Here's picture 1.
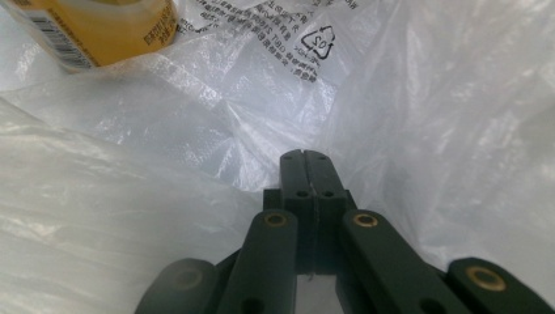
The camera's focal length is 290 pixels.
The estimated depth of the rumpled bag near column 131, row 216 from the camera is 9.6 cm.
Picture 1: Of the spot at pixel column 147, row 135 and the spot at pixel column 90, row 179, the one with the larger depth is the spot at pixel column 147, row 135.
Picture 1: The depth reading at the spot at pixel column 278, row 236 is 6.5 cm.
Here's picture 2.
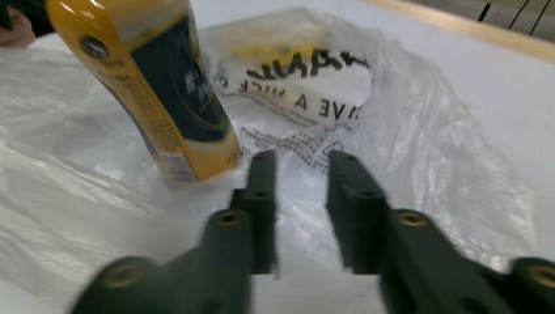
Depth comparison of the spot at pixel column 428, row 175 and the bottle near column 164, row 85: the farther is the spot at pixel column 428, row 175.
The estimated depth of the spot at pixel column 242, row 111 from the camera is 23.7 cm.
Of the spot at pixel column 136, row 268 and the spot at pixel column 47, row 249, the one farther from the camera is the spot at pixel column 47, row 249.
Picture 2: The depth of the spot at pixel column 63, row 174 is 21.6 cm.
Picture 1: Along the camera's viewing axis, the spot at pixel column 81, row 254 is 9.3 cm out.
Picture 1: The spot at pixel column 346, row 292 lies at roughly 7.1 cm from the camera.
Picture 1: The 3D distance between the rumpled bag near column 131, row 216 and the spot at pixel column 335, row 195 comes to 6.8 cm.
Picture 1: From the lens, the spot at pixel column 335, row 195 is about 7.7 cm away.
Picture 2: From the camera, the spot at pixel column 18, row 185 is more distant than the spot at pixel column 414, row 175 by 3.2 cm.
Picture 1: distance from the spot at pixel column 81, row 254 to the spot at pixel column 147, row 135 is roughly 4.9 cm
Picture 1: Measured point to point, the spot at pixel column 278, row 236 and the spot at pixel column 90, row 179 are 7.2 cm apart.
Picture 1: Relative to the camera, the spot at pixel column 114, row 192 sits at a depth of 9.6 cm.
